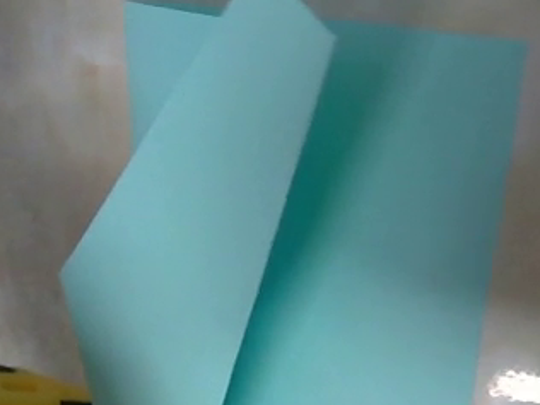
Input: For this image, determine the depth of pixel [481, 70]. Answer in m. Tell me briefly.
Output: Somewhere near 0.098 metres.
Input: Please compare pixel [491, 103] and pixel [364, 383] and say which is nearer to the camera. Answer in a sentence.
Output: Pixel [491, 103] is closer.
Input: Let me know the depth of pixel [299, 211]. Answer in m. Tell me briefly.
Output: 0.130 metres.
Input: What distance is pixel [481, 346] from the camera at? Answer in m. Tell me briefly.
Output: Roughly 0.107 metres from the viewpoint.
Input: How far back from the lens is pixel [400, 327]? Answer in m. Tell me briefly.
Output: About 0.118 metres.
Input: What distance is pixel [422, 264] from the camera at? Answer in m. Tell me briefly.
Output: Roughly 0.113 metres.
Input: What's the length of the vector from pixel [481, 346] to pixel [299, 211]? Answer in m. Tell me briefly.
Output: roughly 0.043 metres
